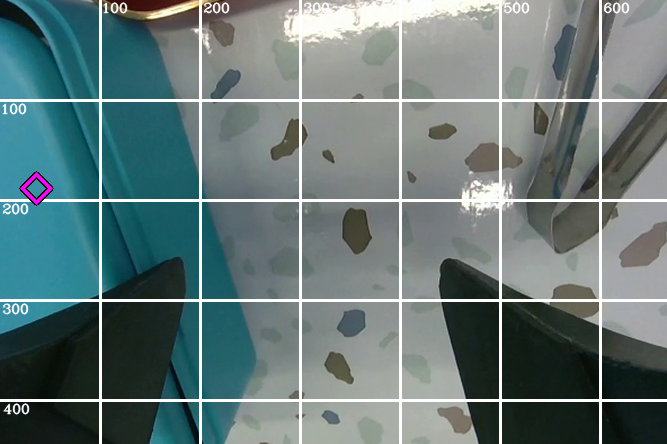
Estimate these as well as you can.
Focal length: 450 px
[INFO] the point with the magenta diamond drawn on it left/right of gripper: left
